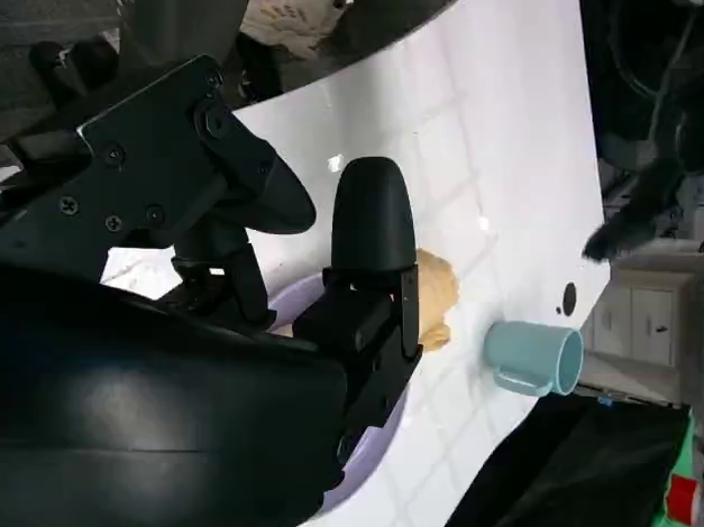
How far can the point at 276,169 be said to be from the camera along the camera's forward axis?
4.77 inches

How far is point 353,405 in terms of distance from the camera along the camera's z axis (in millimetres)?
88

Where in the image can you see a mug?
(536, 357)

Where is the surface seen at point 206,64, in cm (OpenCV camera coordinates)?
(-3.4, -4.6, 10.1)

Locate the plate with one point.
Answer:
(378, 441)

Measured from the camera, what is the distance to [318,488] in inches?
3.16

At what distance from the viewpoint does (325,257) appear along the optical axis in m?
0.395

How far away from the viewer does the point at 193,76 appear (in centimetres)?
9.7

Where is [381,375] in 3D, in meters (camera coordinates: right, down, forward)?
(0.007, 0.025, 0.099)

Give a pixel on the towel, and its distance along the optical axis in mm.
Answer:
[435, 293], 387 mm

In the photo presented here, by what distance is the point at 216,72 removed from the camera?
10.4cm

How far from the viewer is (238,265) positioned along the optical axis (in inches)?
5.48

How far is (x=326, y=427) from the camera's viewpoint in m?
0.079
